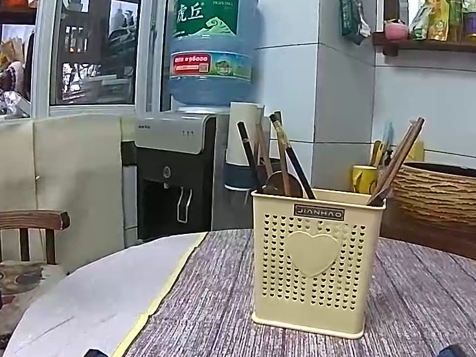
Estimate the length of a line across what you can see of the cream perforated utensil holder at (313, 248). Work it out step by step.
True size ≈ 13.0 cm
Edge pixels: (254, 250), (372, 268)
Size in pixels = sqrt((372 - 254)^2 + (268 - 250)^2) = 119 px
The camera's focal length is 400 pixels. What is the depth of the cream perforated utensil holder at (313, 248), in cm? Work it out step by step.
Distance from the camera = focal length * true size / size in pixels = 400 * 13.0 / 119 = 43.7 cm
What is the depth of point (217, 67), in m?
1.032
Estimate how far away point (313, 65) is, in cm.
106.9
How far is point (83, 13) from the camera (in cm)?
100.0
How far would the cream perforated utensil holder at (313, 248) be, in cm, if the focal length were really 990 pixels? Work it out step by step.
Distance from the camera = focal length * true size / size in pixels = 990 * 13.0 / 119 = 108.2 cm
